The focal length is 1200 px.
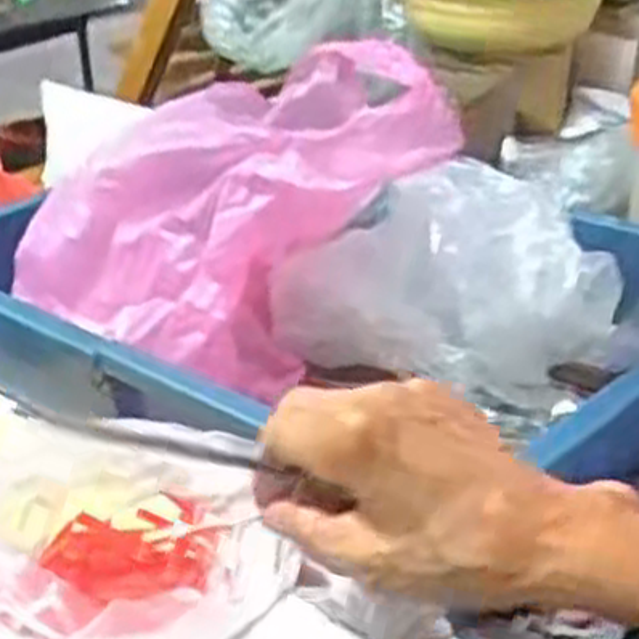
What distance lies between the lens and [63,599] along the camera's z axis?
39.7 centimetres

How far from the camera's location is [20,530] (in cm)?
47.0

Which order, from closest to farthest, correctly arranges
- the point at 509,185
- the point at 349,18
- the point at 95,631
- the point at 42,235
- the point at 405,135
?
1. the point at 95,631
2. the point at 405,135
3. the point at 509,185
4. the point at 42,235
5. the point at 349,18

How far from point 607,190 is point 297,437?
0.551 metres

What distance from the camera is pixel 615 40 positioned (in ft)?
3.636

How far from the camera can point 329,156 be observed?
0.527 m

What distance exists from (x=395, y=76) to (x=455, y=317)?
0.110 m

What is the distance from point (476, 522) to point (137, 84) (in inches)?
43.34

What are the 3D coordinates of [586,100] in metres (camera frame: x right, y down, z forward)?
(0.235, -0.192, 1.086)

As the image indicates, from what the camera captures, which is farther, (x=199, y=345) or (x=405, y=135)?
(x=199, y=345)

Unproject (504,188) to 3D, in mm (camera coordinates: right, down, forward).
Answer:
(85, -60, 562)

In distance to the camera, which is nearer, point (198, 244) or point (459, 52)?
point (198, 244)

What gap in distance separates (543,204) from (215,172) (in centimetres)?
15.8

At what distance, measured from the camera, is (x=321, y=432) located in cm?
37.8

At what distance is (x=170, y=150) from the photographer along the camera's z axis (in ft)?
1.940

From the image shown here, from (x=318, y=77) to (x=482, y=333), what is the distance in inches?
5.62

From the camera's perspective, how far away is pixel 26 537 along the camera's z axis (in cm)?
47.0

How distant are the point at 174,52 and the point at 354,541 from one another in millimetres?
991

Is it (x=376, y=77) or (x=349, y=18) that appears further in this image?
(x=349, y=18)

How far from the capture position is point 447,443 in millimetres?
369

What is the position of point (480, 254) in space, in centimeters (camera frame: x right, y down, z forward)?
(7.0, -2.8, 52.9)

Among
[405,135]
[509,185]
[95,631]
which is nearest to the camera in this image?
[95,631]

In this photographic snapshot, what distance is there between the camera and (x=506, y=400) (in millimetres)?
574
